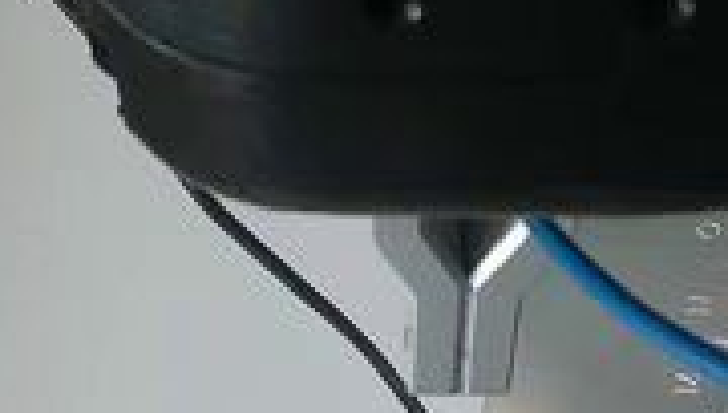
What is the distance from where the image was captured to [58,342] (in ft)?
3.931

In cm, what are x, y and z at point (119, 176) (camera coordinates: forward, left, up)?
(124.5, 24.6, 3.0)

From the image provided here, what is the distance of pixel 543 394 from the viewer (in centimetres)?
30.5

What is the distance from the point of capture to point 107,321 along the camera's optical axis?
1188 mm

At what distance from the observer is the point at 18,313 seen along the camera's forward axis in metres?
1.226

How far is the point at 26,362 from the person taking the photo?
1201 millimetres

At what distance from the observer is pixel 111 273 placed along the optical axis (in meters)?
1.207

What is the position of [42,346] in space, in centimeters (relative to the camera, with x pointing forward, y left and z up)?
(120.1, 31.6, -13.7)

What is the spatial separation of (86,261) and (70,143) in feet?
0.447

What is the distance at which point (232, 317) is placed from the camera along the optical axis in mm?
1147

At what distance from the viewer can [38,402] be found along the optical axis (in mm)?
1180

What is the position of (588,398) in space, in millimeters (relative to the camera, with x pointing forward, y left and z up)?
(300, -55, -47)

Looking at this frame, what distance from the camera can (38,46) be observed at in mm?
1351
